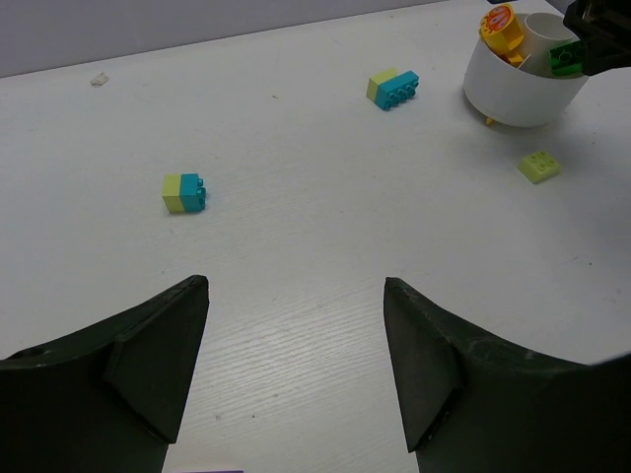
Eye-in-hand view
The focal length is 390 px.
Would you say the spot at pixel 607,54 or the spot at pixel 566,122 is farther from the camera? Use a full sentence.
Of the spot at pixel 607,54 and the spot at pixel 566,122, the more remote from the camera is the spot at pixel 566,122.

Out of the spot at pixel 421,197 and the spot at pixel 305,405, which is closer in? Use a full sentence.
Comparing how far the spot at pixel 421,197 and the spot at pixel 305,405 are from the camera, the nearer is the spot at pixel 305,405.

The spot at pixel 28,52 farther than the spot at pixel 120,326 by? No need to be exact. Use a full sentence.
The front-to-back separation from the spot at pixel 120,326 back to the spot at pixel 28,52 is 47 cm.

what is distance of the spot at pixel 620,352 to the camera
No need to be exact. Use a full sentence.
The camera sees the spot at pixel 620,352 at a depth of 39 cm.

